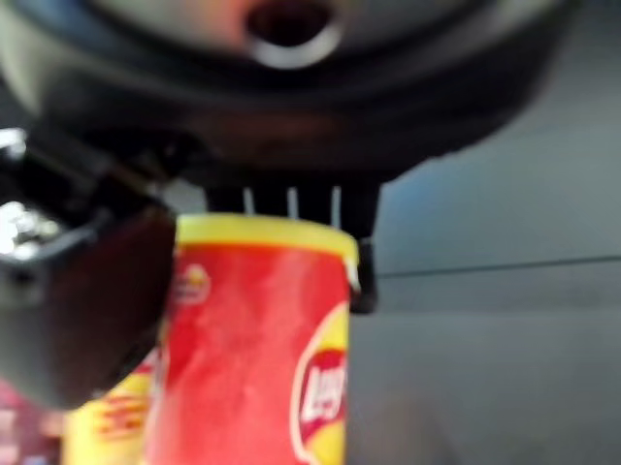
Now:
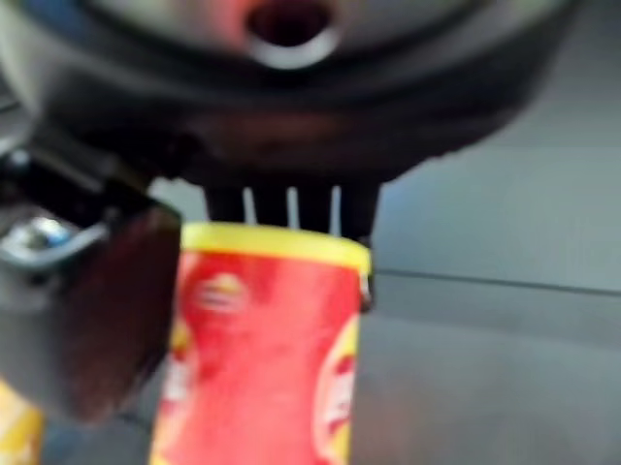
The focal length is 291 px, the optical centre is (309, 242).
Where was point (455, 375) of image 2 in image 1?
[557, 357]
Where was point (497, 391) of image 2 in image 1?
[604, 366]
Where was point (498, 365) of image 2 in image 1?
[599, 340]
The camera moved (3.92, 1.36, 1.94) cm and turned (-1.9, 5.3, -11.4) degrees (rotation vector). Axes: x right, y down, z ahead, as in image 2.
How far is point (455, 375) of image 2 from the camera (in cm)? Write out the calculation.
Match in image 1: (557, 357)
Lens distortion: small
Corrected for the turn = (557, 357) rotated by (1.9, -5.3, 11.4) degrees = (487, 379)
Shift in x = 487 - 455 = 32 px
Pixels from centre = 487 - 309 = 178 px
Depth = (focal length · move right - pixels from centre · move ahead) / shift = (291 · 3.92 - 178 · 1.94) / 32 = (1140.72 - 345.32) / 32 = 795.4 / 32 = 24.9 cm
